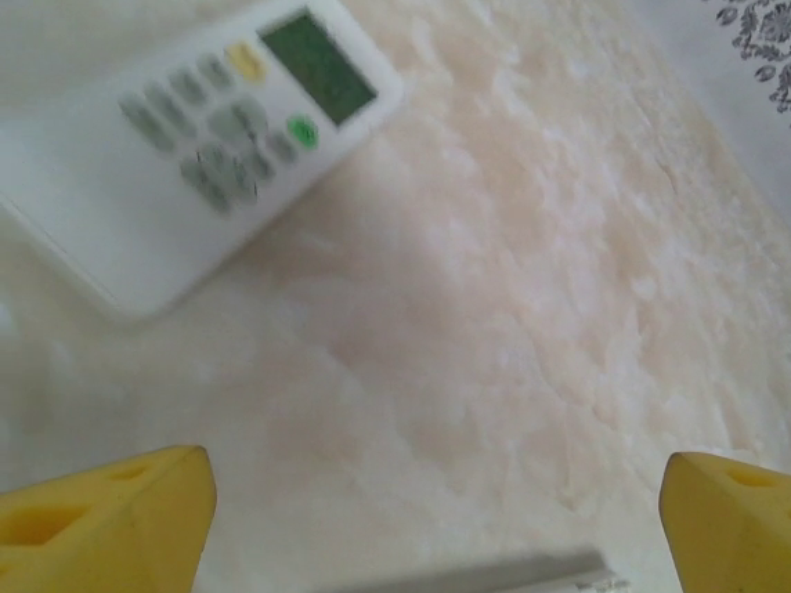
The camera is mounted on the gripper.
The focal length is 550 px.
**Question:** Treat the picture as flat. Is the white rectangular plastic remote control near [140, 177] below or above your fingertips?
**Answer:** above

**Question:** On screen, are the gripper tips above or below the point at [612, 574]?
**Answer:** above

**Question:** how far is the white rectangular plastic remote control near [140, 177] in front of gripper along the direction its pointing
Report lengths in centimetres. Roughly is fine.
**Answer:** ~6 centimetres

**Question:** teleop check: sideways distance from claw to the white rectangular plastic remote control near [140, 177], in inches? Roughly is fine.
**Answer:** 3 inches left

